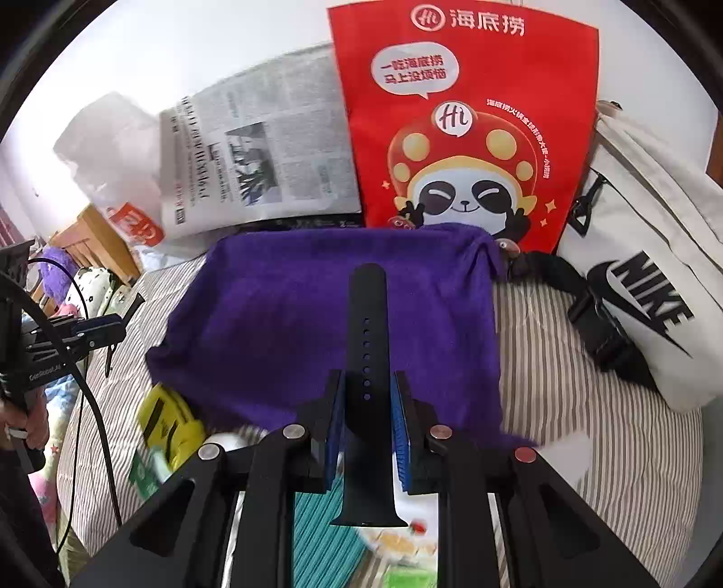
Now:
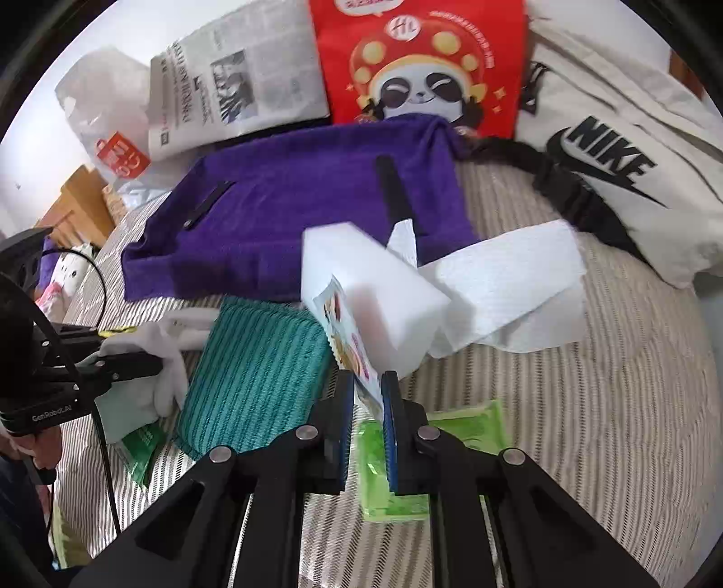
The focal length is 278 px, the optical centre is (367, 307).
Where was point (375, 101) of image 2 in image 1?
[414, 204]
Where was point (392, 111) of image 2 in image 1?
[432, 218]
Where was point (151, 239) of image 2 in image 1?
[173, 346]
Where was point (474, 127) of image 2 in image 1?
[516, 241]
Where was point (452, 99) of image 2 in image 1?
[498, 210]
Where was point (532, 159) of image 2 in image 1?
[571, 282]
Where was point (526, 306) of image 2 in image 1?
hidden
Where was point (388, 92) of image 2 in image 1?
[430, 196]
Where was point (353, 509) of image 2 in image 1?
out of view
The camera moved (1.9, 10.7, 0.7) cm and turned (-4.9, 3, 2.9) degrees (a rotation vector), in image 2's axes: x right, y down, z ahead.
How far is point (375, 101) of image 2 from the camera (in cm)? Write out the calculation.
Same point in image 1: (414, 204)
Lens distortion: too large to triangulate
Estimated depth ≈ 25.9 cm
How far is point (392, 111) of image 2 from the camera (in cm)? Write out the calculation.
Same point in image 1: (432, 218)
Lens distortion: too large to triangulate
Estimated depth ≈ 26.5 cm
